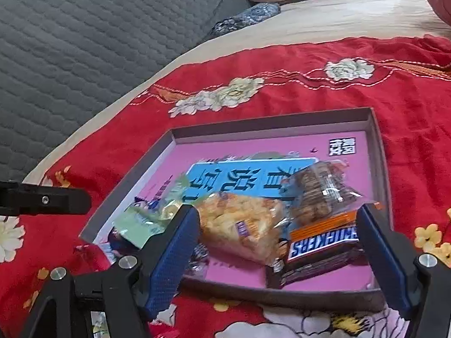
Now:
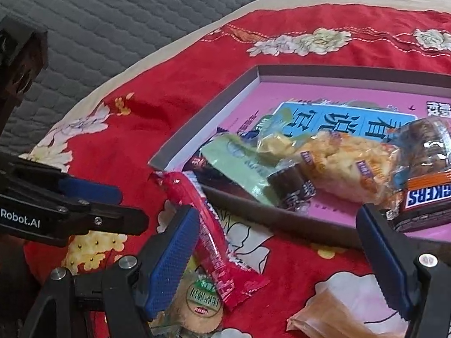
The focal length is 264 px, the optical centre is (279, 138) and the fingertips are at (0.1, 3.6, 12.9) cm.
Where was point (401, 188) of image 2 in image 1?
[286, 240]
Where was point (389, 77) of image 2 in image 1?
[294, 122]
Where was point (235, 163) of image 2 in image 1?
[142, 231]
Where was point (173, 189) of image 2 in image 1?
[94, 260]
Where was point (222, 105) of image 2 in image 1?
[140, 173]
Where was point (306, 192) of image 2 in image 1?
[197, 253]
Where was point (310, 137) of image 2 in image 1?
[203, 200]
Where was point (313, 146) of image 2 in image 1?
[204, 209]
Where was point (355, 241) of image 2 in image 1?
[246, 294]
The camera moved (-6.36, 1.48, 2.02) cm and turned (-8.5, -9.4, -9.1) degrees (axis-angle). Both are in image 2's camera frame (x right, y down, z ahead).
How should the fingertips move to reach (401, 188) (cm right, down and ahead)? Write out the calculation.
In image 1: (286, 240)
Lens distortion: too large to triangulate
Depth by eye ≈ 17.6 cm
Right of the camera ≈ 8.9 cm
Down from the camera ≈ 3.7 cm
From the fingertips = (right, down, depth) − fingertips = (8.9, 3.7, 17.6) − (0.1, 3.6, 12.9) = (8.8, 0.1, 4.7) cm
Between the fingers? no
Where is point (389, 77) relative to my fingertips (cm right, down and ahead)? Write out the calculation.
In image 1: (294, 122)
Lens distortion: too large to triangulate
Depth by eye ≈ 30.5 cm
Right of the camera ≈ 13.9 cm
Down from the camera ≈ -7.7 cm
From the fingertips = (right, down, depth) − fingertips = (13.9, -7.7, 30.5) − (0.1, 3.6, 12.9) = (13.8, -11.3, 17.6) cm
Between the fingers? no
